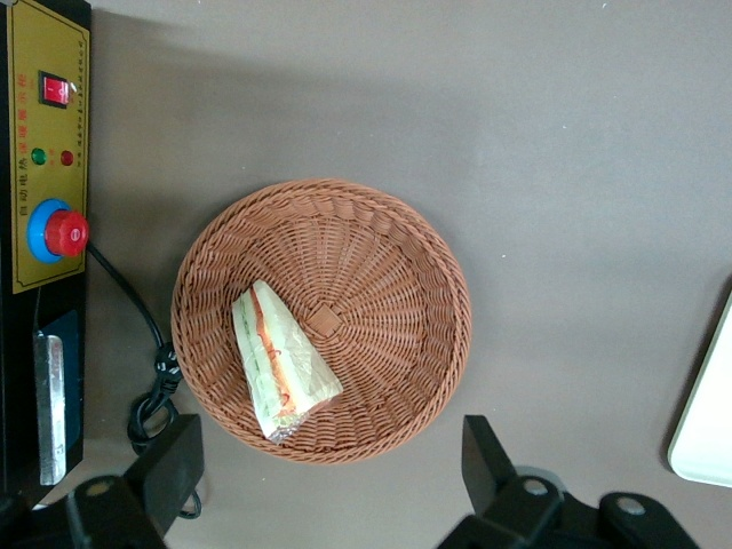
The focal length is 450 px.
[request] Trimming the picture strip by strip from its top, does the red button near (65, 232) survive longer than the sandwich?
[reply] no
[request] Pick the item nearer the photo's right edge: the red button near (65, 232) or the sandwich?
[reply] the sandwich
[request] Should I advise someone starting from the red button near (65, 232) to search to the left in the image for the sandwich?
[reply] no
